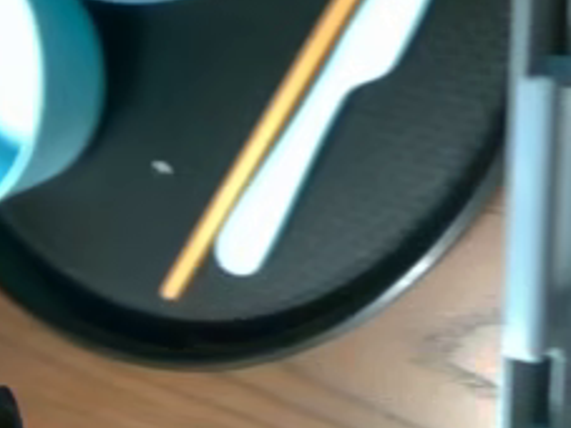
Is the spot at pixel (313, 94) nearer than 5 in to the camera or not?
no
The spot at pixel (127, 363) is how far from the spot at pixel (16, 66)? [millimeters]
around 148 mm
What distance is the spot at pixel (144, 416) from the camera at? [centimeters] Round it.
around 40 cm
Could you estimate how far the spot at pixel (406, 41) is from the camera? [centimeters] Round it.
around 29 cm
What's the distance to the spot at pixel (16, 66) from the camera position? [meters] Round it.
around 0.40 m
